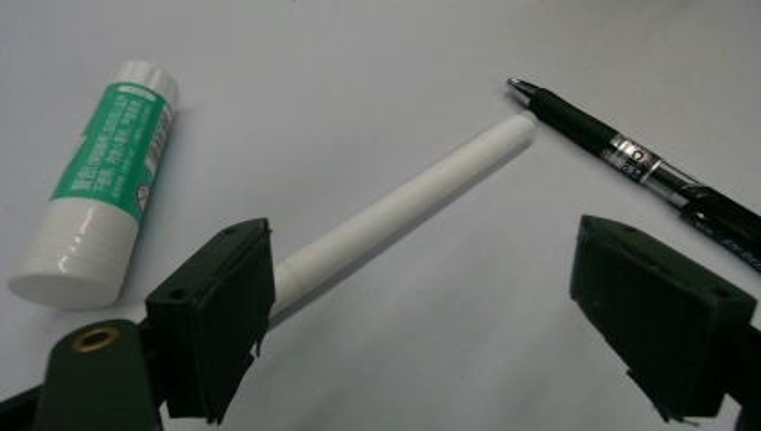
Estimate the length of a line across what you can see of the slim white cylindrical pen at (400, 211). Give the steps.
Actual size ~ 1.2 cm
Edges: (389, 195), (408, 223)
Size in pixels = sqrt((408 - 389)**2 + (223 - 195)**2) = 34 px
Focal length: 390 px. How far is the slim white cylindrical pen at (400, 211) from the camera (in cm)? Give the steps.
Depth = focal length * actual size / size in pixels = 390 * 1.2 / 34 = 13.8 cm
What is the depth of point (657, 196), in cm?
15.4
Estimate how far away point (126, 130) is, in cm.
13.7
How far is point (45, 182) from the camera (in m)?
0.15
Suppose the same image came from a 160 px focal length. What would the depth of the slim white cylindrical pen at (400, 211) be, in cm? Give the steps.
Depth = focal length * actual size / size in pixels = 160 * 1.2 / 34 = 5.6 cm
